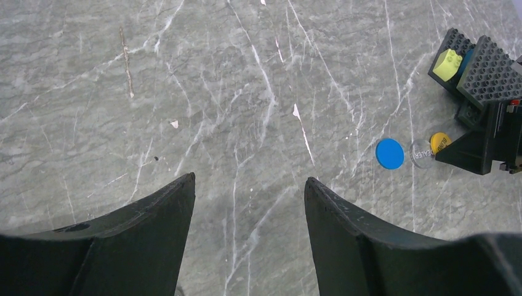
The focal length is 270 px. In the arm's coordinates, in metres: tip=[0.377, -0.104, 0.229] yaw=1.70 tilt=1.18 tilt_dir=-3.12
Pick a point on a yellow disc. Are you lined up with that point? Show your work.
Yellow disc: at (439, 142)
Going straight down, the gripper lands at: (215, 205)
Gap right in the image ≈ 0.374 m
Gap up in the image ≈ 0.115 m
Image right, in the arm's axes = (cos(yaw), sin(yaw)) = (cos(1.70), sin(1.70)) = (-0.129, 0.992)
Image up, in the arm's axes = (-sin(yaw), cos(yaw)) = (-0.992, -0.129)
Move = gap right × image right + gap up × image up = 0.374 × (-0.129, 0.992) + 0.115 × (-0.992, -0.129) = (-0.162, 0.356) m
Target = tip + move = (0.377, -0.104) + (-0.162, 0.356) = (0.215, 0.252) m
Distance to move = √((-0.162)² + 0.356²) = 0.391 m
Lined up (within 0.02 m)? 0.391 ≥ 0.02, so no
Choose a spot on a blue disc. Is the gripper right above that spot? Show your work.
Blue disc: at (388, 151)
Going straight down, the gripper lands at: (215, 205)
Gap right in the image ≈ 0.272 m
Gap up in the image ≈ 0.092 m
Image right, in the arm's axes = (cos(yaw), sin(yaw)) = (cos(1.70), sin(1.70)) = (-0.129, 0.992)
Image up, in the arm's axes = (-sin(yaw), cos(yaw)) = (-0.992, -0.129)
Move = gap right × image right + gap up × image up = 0.272 × (-0.129, 0.992) + 0.092 × (-0.992, -0.129) = (-0.126, 0.258) m
Target = tip + move = (0.377, -0.104) + (-0.126, 0.258) = (0.251, 0.154) m
Distance to move = √((-0.126)² + 0.258²) = 0.287 m
Lined up (within 0.02 m)? 0.287 ≥ 0.02, so no
